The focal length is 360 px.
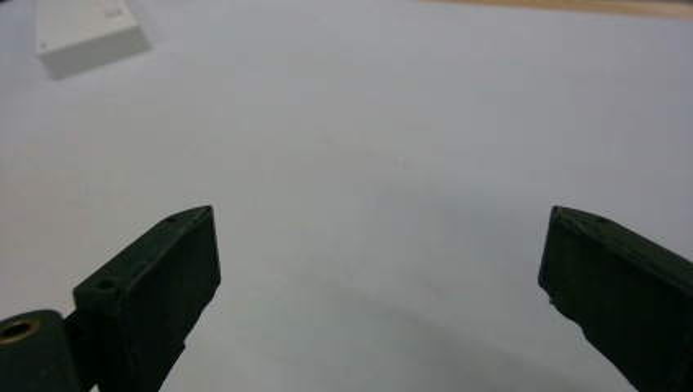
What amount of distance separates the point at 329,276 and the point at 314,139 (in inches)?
3.84

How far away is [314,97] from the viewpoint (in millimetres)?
256

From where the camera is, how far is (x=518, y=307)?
139mm

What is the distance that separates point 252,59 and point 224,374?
0.26 meters

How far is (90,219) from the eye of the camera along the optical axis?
0.631 ft

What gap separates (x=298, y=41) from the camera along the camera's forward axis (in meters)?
0.32

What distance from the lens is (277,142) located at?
0.734 feet

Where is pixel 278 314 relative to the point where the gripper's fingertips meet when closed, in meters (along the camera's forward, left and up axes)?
(0.034, 0.037, -0.043)

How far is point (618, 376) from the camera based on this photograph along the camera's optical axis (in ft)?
0.40

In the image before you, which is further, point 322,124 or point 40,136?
point 40,136

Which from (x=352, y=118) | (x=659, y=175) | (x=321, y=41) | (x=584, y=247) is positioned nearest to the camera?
(x=584, y=247)

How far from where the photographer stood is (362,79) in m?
0.27

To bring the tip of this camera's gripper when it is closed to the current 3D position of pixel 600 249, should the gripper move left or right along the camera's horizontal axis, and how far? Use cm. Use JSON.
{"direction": "right", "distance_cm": 4.5}

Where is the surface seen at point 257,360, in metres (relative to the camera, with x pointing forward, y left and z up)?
(0.134, 0.034, -0.063)

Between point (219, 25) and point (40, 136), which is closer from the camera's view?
point (40, 136)

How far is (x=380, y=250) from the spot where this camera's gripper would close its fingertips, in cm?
5.4

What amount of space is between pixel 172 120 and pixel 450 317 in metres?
0.23

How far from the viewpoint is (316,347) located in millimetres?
136

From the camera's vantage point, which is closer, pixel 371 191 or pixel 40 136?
pixel 371 191

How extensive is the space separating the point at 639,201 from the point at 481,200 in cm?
7.3

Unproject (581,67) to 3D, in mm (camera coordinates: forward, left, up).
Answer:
(252, -168, 92)

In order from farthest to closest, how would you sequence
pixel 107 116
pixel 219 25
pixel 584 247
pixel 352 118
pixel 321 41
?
pixel 219 25
pixel 321 41
pixel 107 116
pixel 352 118
pixel 584 247

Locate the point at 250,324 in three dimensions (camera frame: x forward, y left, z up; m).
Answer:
(0.145, 0.039, -0.053)

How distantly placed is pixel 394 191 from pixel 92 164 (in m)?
0.19

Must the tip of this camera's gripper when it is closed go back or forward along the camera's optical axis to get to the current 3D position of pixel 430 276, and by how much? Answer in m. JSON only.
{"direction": "forward", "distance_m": 0.039}

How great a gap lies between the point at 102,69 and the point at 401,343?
351 mm

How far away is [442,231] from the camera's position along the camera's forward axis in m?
0.17
